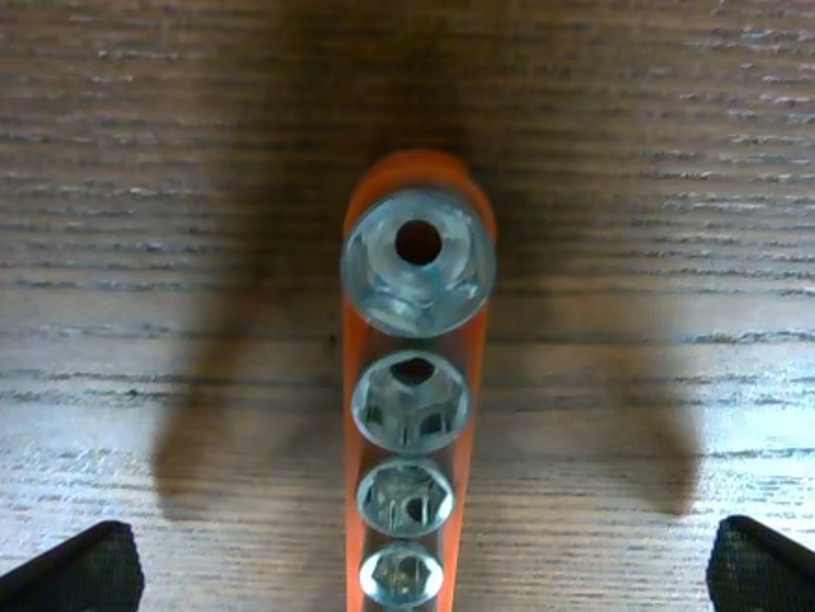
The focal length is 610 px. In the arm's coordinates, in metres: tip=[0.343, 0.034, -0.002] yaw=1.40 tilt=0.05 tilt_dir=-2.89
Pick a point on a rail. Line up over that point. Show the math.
Rail: at (359, 458)
Going straight down, the gripper lands at: (423, 551)
Offset right in the image ≈ -0.008 m
Offset up in the image ≈ 0.024 m
Image right, in the arm's axes = (cos(yaw), sin(yaw)) = (cos(1.40), sin(1.40)) = (0.170, 0.985)
Image up, in the arm's axes = (-sin(yaw), cos(yaw)) = (-0.985, 0.170)
Move = offset right × image right + offset up × image up = -0.008 × (0.170, 0.985) + 0.024 × (-0.985, 0.170) = (-0.025, -0.004) m
Goal = tip + move = (0.343, 0.034) + (-0.025, -0.004) = (0.318, 0.030) m
Length of the move = √((-0.025)² + (-0.004)²) = 0.025 m
Lined up before moving (within 0.02 m)? 0.025 ≥ 0.02, so no
